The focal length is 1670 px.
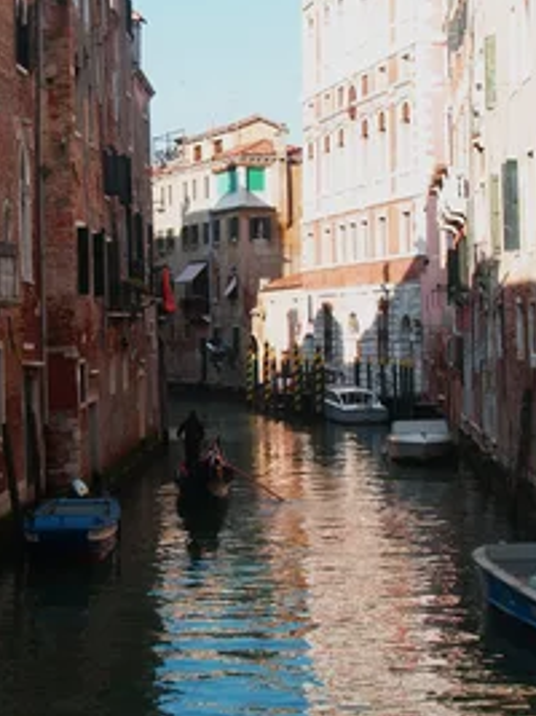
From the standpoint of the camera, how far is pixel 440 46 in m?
47.8

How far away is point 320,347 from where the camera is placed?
2205 inches

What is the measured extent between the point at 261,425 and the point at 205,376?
68.7ft

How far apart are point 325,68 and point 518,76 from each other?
107ft

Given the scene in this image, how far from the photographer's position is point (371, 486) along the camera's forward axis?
3062 centimetres

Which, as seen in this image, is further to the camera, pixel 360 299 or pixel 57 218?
pixel 360 299

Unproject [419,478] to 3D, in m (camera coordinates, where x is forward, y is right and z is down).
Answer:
(31.74, 2.88, 2.29)

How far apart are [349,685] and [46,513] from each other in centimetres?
755

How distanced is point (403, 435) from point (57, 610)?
16972mm

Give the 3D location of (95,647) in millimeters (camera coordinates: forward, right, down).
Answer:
(15657, -1608, 2692)

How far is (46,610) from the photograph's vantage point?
17715mm

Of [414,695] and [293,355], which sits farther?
[293,355]

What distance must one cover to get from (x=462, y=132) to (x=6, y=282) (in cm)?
1664

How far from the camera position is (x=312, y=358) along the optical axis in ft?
183

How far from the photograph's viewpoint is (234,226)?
6682 cm

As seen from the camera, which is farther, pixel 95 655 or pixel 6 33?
pixel 6 33

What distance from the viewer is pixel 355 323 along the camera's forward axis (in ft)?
175

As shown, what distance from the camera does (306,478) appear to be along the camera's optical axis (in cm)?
3260

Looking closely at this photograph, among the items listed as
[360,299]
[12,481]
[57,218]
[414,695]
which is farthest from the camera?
[360,299]

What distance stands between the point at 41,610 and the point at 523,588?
5.36 metres

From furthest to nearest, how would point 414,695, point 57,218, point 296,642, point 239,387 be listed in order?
1. point 239,387
2. point 57,218
3. point 296,642
4. point 414,695

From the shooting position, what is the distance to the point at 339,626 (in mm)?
16603

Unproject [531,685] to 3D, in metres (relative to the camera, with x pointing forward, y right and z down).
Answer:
(13.71, 2.16, 2.67)
